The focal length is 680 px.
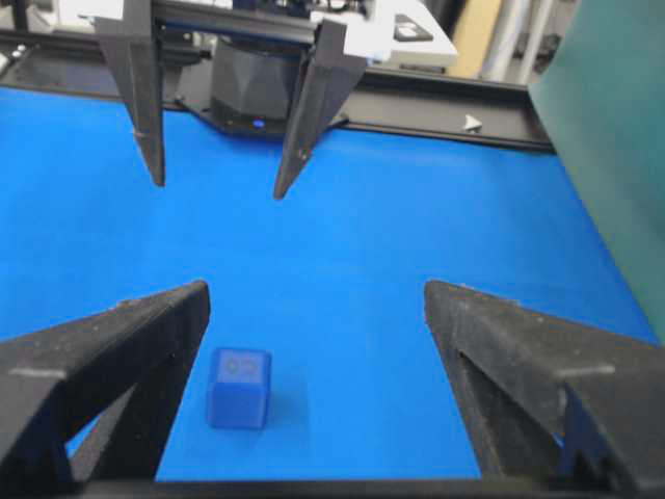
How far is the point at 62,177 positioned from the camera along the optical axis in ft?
2.083

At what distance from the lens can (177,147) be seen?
27.67 inches

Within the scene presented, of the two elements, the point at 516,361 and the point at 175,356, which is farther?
the point at 175,356

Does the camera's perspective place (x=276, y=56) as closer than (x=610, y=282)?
No

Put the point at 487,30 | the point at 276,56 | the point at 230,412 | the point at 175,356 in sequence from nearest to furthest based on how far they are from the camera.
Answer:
the point at 175,356 < the point at 230,412 < the point at 276,56 < the point at 487,30

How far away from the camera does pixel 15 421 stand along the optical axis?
8.2 centimetres

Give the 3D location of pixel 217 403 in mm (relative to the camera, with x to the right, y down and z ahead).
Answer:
(-71, 92, 431)

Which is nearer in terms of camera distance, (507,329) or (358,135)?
(507,329)

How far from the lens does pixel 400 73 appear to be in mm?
907

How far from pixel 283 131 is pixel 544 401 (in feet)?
2.157

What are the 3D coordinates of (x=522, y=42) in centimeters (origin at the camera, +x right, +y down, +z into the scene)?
(69.9, -78.3, 244.2)

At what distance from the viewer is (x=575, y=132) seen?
786 mm

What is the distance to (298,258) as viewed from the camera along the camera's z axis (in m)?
0.592

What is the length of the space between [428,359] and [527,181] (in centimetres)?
31.7

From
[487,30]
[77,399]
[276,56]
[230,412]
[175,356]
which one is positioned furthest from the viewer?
[487,30]

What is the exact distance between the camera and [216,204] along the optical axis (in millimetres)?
637

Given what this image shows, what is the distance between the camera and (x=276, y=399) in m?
0.470

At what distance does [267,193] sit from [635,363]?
580mm

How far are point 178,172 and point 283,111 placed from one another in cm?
15.0

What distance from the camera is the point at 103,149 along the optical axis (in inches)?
26.85

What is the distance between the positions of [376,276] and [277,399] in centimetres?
16.3

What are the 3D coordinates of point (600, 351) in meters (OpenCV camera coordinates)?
(0.040, 0.014, 0.100)

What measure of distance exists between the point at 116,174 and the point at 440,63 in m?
0.671
